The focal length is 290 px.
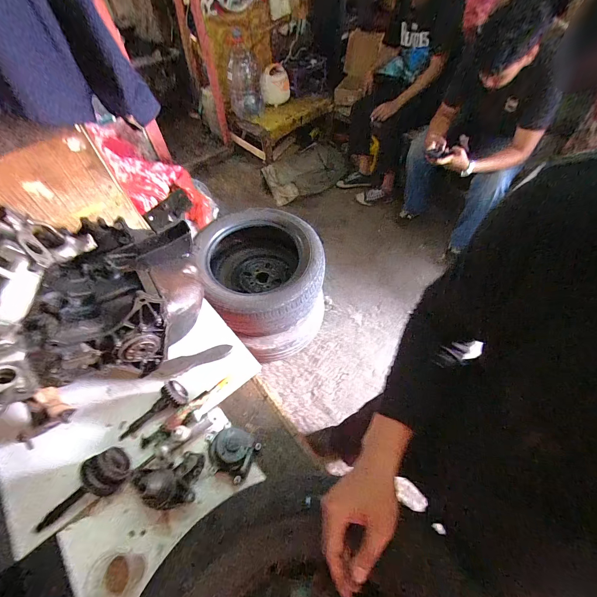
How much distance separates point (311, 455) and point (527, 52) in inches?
57.79

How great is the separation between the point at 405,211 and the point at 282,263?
1088mm

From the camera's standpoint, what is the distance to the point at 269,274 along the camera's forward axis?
136.6 centimetres

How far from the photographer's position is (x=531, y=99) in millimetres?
1277

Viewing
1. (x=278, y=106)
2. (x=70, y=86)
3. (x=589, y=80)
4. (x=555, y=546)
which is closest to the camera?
(x=555, y=546)

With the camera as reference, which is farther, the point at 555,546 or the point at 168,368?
the point at 168,368

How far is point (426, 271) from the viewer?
1.704 metres

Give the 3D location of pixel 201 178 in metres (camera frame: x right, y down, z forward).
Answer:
(-0.702, -0.866, 2.134)

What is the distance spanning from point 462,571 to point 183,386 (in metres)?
0.602

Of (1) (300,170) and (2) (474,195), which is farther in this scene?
(1) (300,170)

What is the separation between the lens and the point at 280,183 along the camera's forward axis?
1999mm

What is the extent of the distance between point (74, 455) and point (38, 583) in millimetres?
209

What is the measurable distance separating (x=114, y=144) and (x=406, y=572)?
94.55 inches

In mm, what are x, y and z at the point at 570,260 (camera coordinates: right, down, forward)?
(341, -48, 372)

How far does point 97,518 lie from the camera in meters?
0.566

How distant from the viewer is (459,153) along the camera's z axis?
1.239 meters

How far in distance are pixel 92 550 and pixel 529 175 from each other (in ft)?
6.523

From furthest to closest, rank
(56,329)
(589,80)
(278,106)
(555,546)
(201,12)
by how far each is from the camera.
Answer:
(278,106) > (201,12) > (589,80) > (56,329) > (555,546)

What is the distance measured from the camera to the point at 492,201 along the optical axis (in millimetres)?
1432

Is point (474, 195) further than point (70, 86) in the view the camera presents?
Yes

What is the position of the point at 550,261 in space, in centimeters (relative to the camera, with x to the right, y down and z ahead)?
(32.5, -4.7, 38.1)

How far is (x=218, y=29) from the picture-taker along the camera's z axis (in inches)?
63.79

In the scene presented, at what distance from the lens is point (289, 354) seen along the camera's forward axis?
4.526 ft
